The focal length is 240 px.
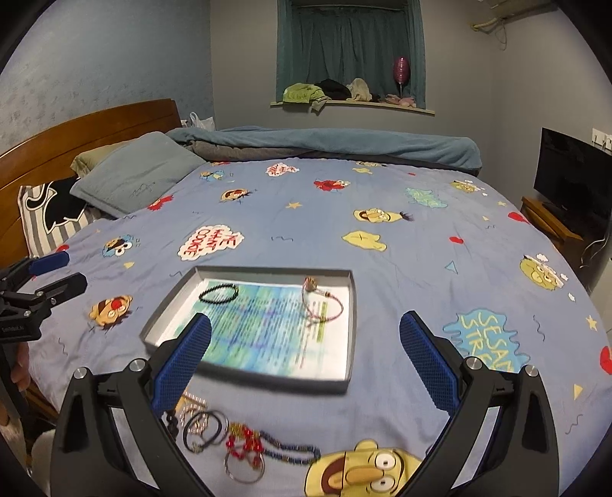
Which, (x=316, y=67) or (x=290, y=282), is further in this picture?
(x=316, y=67)

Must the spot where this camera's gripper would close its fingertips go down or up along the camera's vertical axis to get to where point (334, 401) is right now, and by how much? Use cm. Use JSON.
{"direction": "down", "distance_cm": 12.8}

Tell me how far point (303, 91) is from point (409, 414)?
7.855 ft

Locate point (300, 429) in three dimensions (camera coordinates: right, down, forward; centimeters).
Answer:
(-0.2, 18.8, 19.5)

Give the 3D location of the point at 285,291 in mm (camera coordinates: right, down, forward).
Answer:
(-29, 68, 383)

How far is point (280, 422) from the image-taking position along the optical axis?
0.666 feet

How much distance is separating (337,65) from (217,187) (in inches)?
92.87

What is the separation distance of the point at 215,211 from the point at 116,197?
0.47 metres

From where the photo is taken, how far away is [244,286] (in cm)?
40.4

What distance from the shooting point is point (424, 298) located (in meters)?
0.34

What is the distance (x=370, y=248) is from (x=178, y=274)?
0.40 meters

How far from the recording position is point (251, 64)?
5.810 feet

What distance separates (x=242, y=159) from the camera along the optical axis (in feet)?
3.87

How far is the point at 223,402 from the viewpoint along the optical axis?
0.22 meters

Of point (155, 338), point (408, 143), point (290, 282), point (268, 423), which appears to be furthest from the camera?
point (408, 143)

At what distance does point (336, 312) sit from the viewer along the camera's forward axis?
33.5cm

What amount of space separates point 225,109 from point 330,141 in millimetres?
1665

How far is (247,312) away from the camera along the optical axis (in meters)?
0.35

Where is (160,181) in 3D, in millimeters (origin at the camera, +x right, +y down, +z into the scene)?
(-636, -308, 876)

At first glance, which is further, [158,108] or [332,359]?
[158,108]

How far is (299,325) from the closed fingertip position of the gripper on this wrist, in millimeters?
205

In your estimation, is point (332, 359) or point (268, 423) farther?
point (332, 359)

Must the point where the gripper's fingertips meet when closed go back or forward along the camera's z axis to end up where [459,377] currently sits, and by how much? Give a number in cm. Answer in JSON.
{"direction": "back", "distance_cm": 7.3}

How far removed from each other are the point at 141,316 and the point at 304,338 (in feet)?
0.97

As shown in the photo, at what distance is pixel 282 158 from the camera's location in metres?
1.17

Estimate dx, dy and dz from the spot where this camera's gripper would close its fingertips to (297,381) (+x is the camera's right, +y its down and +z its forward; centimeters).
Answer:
(-0.7, 10.1, 9.1)

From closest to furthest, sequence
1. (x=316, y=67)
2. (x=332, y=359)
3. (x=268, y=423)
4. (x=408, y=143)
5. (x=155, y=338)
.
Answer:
(x=268, y=423) < (x=332, y=359) < (x=155, y=338) < (x=408, y=143) < (x=316, y=67)
